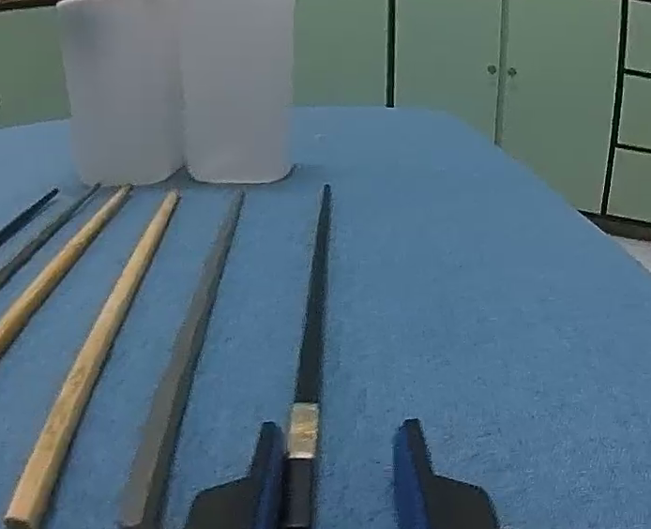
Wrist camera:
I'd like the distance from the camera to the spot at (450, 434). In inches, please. About 5.4 inches
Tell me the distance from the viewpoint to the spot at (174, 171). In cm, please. About 36.4 centimetres
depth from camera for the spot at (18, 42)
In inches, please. About 59.6 inches
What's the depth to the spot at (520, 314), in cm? About 19.3 centimetres
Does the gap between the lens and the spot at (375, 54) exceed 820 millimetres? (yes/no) Yes
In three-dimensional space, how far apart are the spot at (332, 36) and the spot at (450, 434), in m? About 1.923 metres
